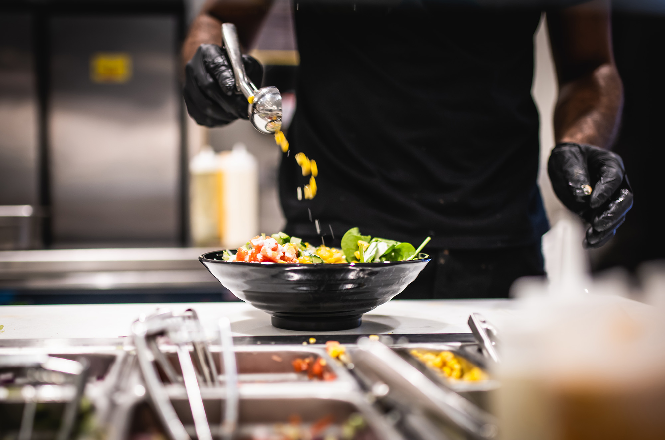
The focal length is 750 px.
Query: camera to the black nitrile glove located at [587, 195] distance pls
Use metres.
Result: 1.100 metres
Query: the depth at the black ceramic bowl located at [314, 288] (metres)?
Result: 0.840 metres
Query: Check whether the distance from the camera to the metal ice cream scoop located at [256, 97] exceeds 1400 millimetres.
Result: no
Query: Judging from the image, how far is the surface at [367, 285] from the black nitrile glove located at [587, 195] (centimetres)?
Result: 42.8 centimetres
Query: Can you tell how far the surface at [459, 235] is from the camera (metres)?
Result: 1.265 metres
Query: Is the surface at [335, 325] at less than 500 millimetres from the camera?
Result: no
